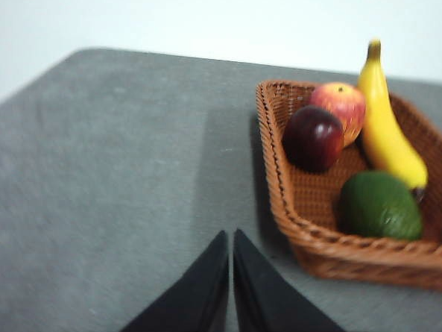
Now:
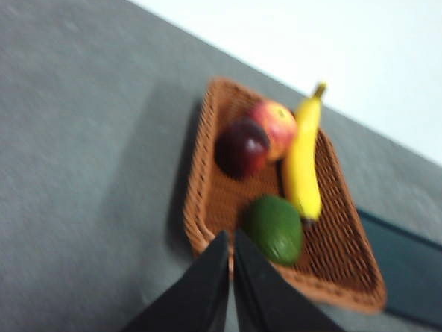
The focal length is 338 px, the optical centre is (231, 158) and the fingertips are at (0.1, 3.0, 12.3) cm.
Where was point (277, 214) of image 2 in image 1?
[377, 188]
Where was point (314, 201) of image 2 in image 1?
[418, 168]
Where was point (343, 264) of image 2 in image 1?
out of view
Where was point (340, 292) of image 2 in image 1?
out of view
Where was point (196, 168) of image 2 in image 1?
[269, 165]
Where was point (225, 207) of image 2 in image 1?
[316, 203]
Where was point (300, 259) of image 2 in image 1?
[424, 231]
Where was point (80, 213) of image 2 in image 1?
[172, 245]
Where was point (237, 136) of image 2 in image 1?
[302, 126]
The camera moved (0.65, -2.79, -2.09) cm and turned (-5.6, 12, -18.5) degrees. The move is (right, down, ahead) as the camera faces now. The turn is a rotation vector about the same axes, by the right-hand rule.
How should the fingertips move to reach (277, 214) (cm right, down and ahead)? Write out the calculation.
In image 1: (377, 188)
Lens distortion: small
Corrected for the turn = (377, 188) rotated by (5.6, -12, 18.5) degrees = (289, 185)
Parallax in y = 185 − 214 = -29 px
Pixels from centre = 185 − 158 = 27 px
Depth = (focal length × move down − pixels from centre × move ahead) ÷ parallax = (338 × (-2.79) − 27 × (-2.09)) ÷ (-29) = (-943.02 − (-56.43)) ÷ (-29) = -886.59 ÷ (-29) = 30.6 cm
Right of the camera = (x − centre x) × depth ÷ focal length = (277 − 231) × 30.6 ÷ 338 = 4.2 cm
Down from the camera = (y − centre y) × depth ÷ focal length = (214 − 158) × 30.6 ÷ 338 = 5.1 cm
Offset = (right, down, depth) − fingertips = (4.2, 5.1, 30.6) − (0.1, 3.0, 12.3) = (4.1, 2.1, 18.3) cm
Would the fingertips close on that exact spot? no
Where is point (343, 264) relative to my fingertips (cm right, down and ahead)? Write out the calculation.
In image 1: out of view, so can't triangulate
Depth by eye ≈ 33.6 cm
Right of the camera = (x − centre x) × depth ÷ focal length = (343 − 231) × 33.6 ÷ 338 = 11.1 cm
Down from the camera = (y − centre y) × depth ÷ focal length = (264 − 158) × 33.6 ÷ 338 = 10.5 cm
Offset = (right, down, depth) − fingertips = (11.1, 10.5, 33.6) − (0.1, 3.0, 12.3) = (11.0, 7.5, 21.3) cm
Would the fingertips close on that exact spot? no
